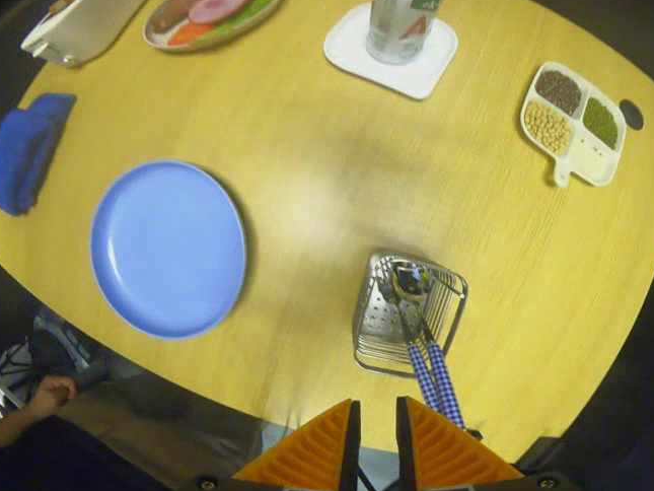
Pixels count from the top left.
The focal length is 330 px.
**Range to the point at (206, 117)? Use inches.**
I'd estimate 13.4 in.

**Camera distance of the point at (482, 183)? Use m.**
Roughly 0.323 m.

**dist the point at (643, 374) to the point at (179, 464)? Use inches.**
Approximately 32.5 in.

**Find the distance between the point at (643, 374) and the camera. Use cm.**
Close to 36.4 cm.

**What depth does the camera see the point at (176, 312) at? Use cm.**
Close to 34.5 cm.

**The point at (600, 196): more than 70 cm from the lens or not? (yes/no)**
No

